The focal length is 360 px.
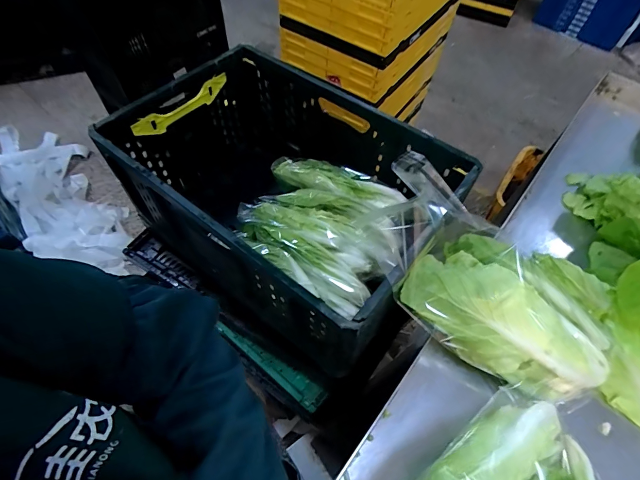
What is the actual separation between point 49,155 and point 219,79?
4.739ft

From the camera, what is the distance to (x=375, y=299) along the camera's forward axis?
0.480 metres

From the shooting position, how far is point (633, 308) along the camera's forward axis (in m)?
0.547

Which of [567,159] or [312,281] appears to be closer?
[312,281]

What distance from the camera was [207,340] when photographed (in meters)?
0.347

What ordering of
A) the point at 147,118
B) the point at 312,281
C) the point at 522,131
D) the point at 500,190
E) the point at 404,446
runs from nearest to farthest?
the point at 404,446, the point at 312,281, the point at 147,118, the point at 500,190, the point at 522,131

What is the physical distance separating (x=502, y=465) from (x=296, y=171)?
59.9 cm

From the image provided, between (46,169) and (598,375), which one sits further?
(46,169)

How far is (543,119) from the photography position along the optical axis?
2.170 meters

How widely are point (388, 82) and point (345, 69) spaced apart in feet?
0.469

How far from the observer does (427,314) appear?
50.5 centimetres

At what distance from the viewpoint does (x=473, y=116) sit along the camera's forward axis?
209.1cm

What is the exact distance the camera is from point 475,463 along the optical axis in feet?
1.318

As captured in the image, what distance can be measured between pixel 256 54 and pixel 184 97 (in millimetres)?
198

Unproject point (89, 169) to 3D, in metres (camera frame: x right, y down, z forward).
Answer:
(-1.131, -0.344, 1.755)

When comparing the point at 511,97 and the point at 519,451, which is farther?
the point at 511,97

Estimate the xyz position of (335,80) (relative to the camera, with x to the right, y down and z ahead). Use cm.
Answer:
(5.3, -54.9, 123.3)

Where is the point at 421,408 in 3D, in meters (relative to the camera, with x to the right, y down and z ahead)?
(0.149, 0.247, 0.525)

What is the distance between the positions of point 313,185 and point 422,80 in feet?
3.247

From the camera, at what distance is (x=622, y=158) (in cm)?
83.4

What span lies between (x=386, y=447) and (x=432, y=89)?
197.1cm

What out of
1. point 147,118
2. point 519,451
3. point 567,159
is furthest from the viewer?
point 567,159

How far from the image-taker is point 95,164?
1.777 meters
